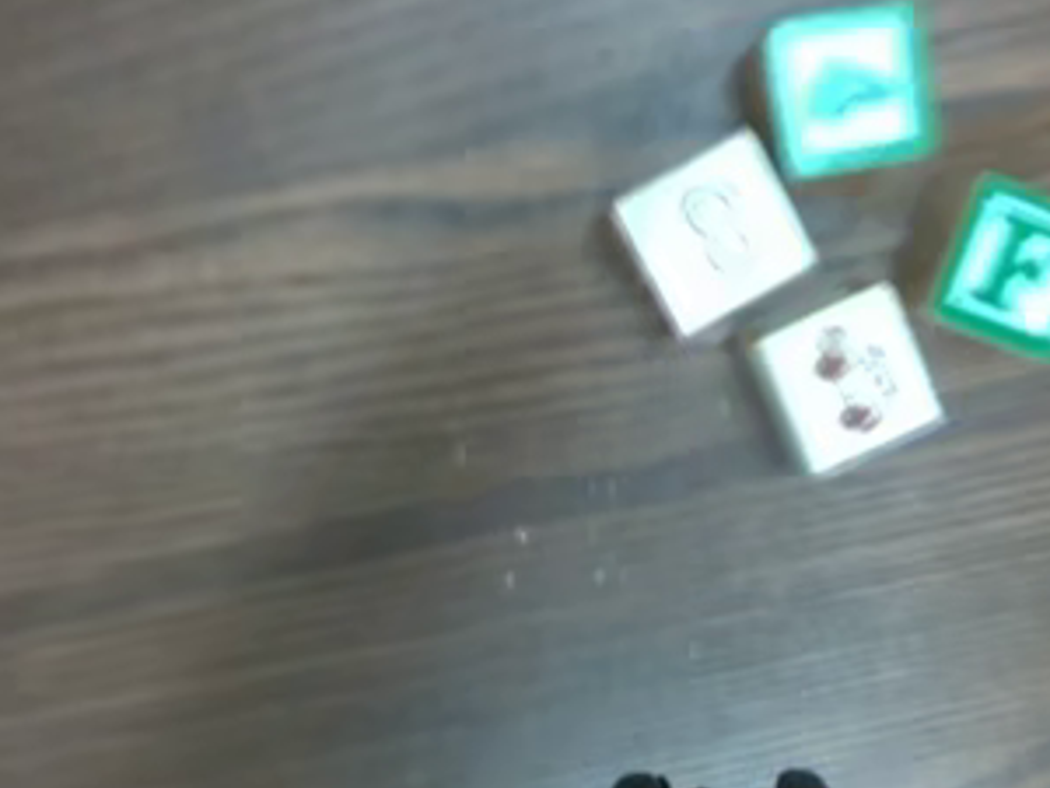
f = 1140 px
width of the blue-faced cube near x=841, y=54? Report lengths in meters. Roughly 0.032m.
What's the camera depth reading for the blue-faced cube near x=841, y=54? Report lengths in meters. Roughly 0.215m.
